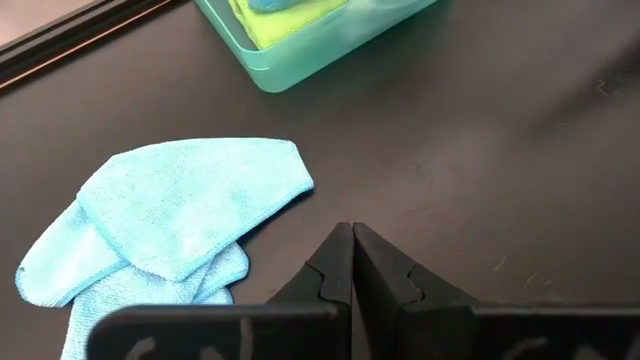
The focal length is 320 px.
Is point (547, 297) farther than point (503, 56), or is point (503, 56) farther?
point (503, 56)

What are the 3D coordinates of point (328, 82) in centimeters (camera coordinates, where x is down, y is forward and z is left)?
(-9.5, 30.7, -0.6)

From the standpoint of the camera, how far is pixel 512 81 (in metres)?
0.300

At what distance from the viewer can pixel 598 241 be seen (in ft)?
0.820

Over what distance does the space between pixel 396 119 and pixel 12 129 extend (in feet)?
1.168

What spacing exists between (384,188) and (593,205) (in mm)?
169

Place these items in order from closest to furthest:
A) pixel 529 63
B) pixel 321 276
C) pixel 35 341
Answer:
pixel 321 276 < pixel 35 341 < pixel 529 63

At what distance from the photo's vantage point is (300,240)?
0.259m

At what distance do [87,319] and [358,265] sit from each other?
23.0cm

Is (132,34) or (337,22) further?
(132,34)

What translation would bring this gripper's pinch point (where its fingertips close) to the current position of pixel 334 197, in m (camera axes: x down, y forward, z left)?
(-0.007, 0.161, 0.000)

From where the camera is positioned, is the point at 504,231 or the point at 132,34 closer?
the point at 504,231

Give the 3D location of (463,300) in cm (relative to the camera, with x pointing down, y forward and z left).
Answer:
(2.2, 6.0, -2.6)

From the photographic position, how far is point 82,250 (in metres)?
0.231

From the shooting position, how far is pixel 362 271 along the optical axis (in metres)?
0.087

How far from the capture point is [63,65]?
32.2cm

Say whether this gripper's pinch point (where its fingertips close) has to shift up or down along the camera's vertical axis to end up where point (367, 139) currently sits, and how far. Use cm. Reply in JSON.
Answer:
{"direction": "up", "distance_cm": 5.7}

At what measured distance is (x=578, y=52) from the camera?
1.009 feet

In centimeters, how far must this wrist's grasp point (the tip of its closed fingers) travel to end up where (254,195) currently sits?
15.7

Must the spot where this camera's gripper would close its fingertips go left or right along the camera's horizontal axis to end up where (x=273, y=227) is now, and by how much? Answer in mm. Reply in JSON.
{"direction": "left", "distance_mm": 50}

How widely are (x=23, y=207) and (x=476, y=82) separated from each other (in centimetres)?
41.6

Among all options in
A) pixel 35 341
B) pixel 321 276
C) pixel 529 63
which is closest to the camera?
pixel 321 276

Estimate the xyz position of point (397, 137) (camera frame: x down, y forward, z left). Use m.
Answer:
(-0.040, 0.286, -0.066)

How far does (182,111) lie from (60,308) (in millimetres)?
186

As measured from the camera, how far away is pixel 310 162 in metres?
0.281

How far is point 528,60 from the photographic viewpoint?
307mm

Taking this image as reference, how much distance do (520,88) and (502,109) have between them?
0.098ft
